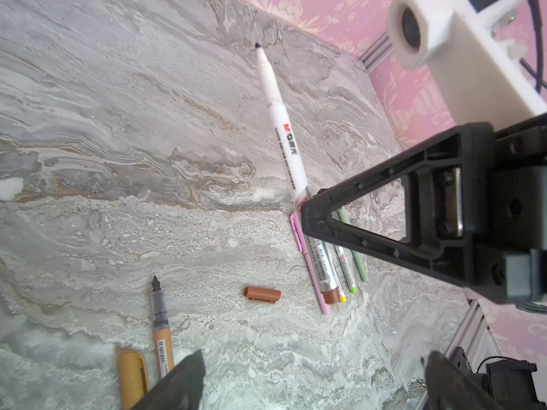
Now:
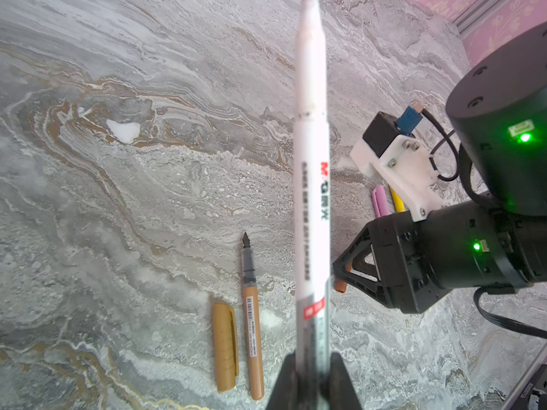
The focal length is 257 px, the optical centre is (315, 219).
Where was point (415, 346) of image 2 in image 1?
[340, 354]
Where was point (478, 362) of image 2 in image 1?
[400, 357]
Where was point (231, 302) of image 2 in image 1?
[141, 348]
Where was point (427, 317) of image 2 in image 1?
[350, 325]
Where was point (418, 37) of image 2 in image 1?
[327, 73]
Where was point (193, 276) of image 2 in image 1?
[95, 330]
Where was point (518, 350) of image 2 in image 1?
[435, 339]
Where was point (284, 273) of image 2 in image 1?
[201, 309]
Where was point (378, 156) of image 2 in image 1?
moved
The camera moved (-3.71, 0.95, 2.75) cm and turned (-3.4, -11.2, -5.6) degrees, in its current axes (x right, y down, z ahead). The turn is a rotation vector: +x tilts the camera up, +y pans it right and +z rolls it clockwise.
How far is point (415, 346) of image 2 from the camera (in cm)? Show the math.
Match in image 1: (340, 354)
Lens distortion: small, but non-square pixels can throw off triangulation
Depth by eye ≈ 31.0 cm
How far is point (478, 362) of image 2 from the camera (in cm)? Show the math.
Match in image 1: (400, 357)
Lens distortion: small, but non-square pixels can throw off triangulation
Depth by eye ≈ 36.9 cm
